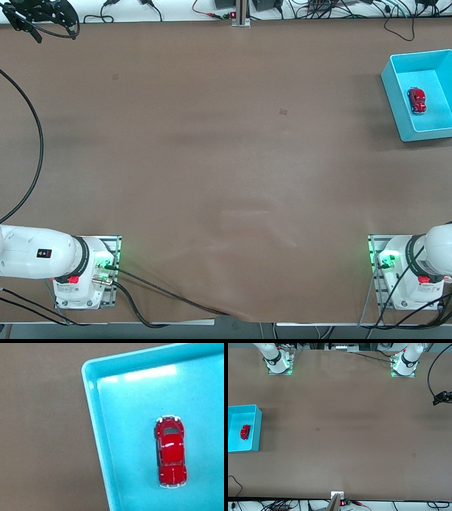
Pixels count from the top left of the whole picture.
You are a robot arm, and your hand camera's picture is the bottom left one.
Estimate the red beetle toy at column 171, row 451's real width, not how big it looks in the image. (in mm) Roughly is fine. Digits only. 41
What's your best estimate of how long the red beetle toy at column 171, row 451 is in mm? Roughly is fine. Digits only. 112
